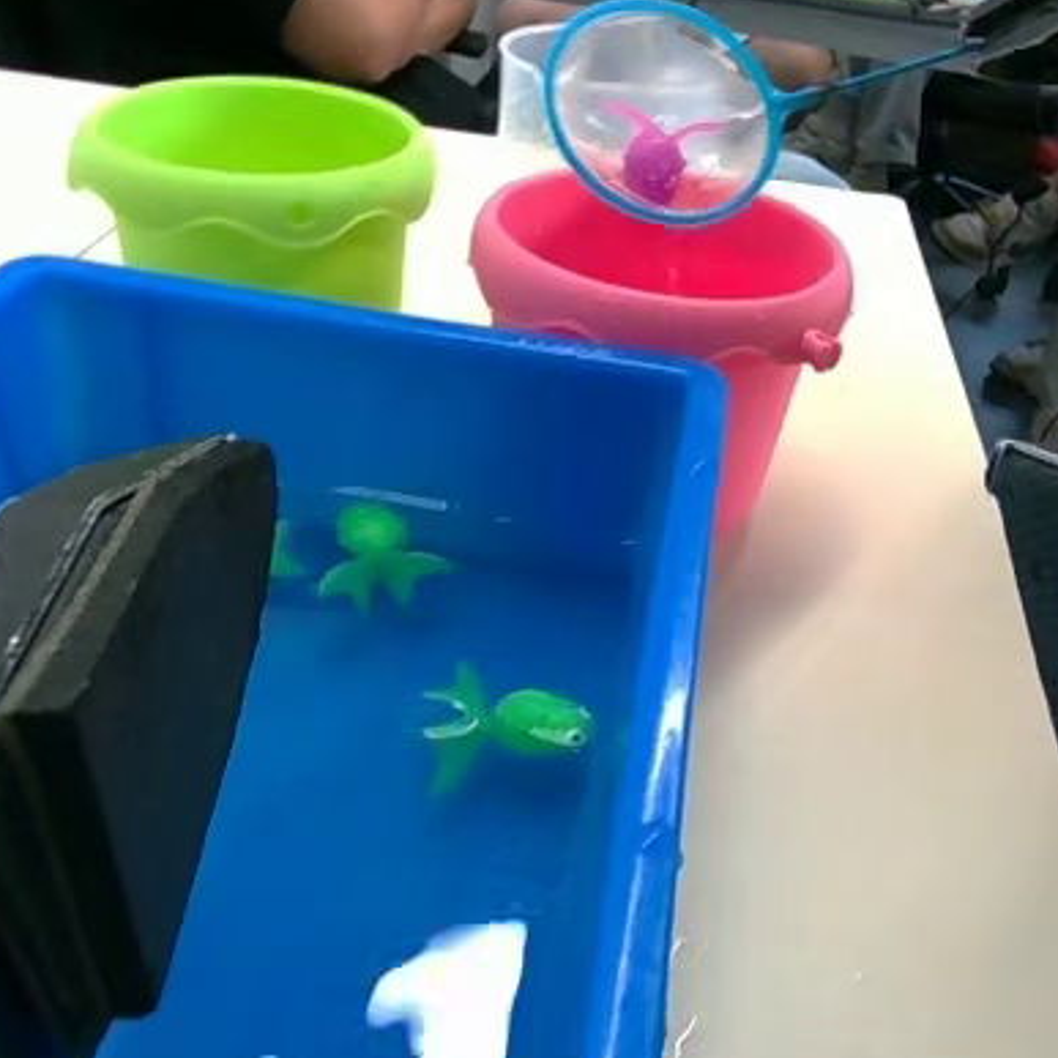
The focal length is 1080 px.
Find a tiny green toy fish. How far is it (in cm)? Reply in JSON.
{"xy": [537, 723], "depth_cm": 24.8}
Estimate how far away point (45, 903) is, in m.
0.060
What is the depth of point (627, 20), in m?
0.313
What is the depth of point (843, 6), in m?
1.052
